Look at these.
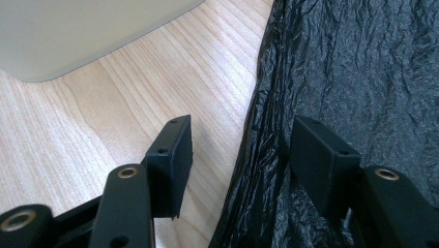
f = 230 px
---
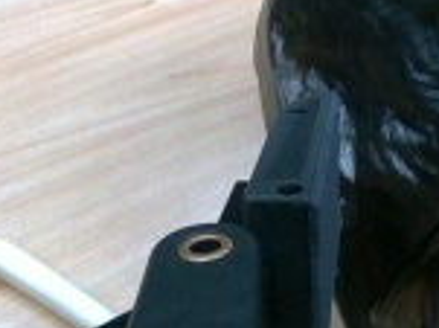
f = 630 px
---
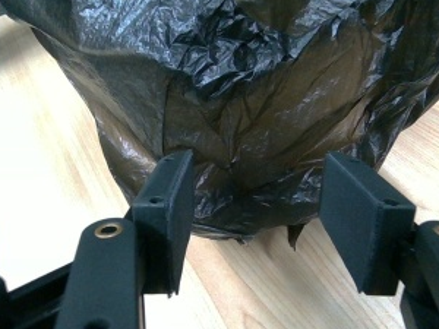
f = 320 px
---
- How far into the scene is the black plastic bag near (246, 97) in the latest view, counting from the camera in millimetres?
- The camera is 97 mm from the black plastic bag near (246, 97) in the latest view.
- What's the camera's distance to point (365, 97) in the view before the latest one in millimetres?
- Around 126 mm.
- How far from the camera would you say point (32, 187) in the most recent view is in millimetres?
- That's 264 mm.
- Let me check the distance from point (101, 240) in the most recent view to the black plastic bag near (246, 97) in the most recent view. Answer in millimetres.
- ~58 mm
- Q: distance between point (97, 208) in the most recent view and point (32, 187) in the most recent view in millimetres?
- Best guess: 67 mm.
